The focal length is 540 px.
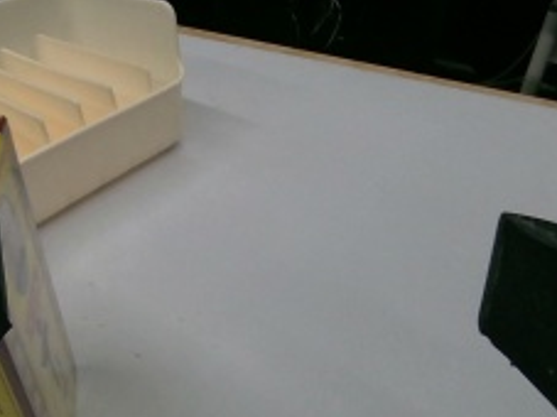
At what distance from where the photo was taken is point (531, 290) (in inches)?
3.60

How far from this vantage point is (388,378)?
0.23m

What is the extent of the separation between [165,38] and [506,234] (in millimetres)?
294

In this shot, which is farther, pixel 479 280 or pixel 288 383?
pixel 479 280

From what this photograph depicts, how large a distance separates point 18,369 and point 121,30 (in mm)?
295

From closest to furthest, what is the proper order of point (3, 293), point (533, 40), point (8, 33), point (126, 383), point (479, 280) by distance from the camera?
point (3, 293), point (126, 383), point (479, 280), point (8, 33), point (533, 40)

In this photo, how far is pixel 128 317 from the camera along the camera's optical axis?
0.25 metres

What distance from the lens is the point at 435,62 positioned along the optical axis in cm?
166.2

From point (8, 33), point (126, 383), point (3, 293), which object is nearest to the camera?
point (3, 293)

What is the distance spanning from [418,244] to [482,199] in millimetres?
59

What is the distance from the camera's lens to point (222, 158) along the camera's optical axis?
14.16 inches

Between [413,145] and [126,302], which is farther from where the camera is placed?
[413,145]

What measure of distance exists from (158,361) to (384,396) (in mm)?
95

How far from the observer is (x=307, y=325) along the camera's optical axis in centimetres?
24.9

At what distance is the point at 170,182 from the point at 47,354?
179 mm

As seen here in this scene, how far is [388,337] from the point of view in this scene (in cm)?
24.7

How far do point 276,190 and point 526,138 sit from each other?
180mm

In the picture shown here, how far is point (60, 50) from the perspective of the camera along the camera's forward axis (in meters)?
0.36

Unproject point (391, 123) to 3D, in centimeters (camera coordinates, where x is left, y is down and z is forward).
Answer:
(-7.9, -6.1, 40.1)

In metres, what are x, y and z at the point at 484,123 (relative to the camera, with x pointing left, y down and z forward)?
(-0.143, -0.060, 0.402)

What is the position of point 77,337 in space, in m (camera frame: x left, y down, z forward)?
(0.093, 0.060, 0.235)

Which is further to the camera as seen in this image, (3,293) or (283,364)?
(283,364)

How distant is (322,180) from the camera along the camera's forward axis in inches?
13.46
